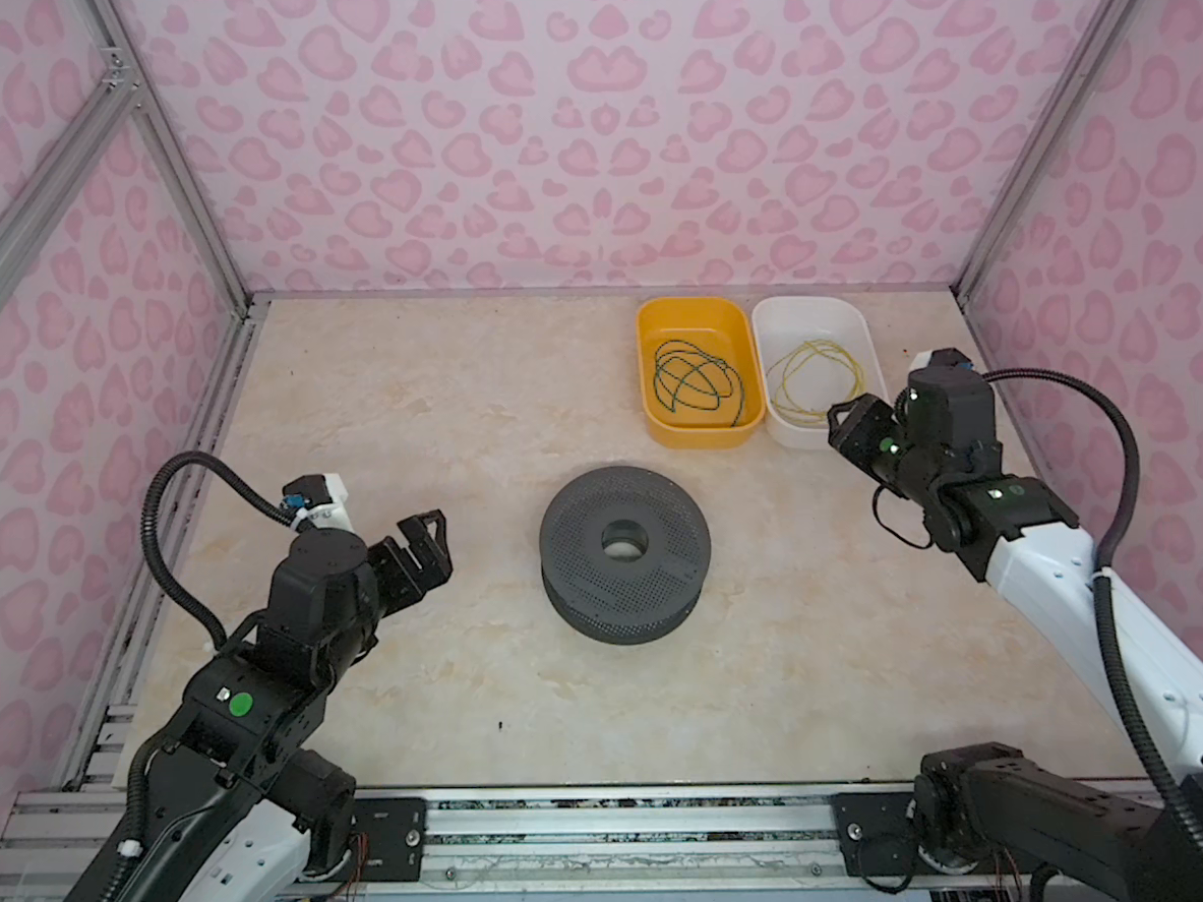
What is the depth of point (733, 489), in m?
1.008
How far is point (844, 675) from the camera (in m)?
0.856
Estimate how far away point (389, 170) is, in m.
1.091
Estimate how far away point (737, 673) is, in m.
0.855
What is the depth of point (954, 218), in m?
1.167
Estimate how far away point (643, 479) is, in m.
0.938
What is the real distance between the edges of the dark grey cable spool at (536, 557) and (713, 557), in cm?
20.3
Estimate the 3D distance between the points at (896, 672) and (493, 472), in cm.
53.9
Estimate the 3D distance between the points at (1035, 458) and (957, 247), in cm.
34.5
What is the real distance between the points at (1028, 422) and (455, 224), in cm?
90.6
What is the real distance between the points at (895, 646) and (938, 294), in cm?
63.4
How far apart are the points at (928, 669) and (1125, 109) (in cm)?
70.8
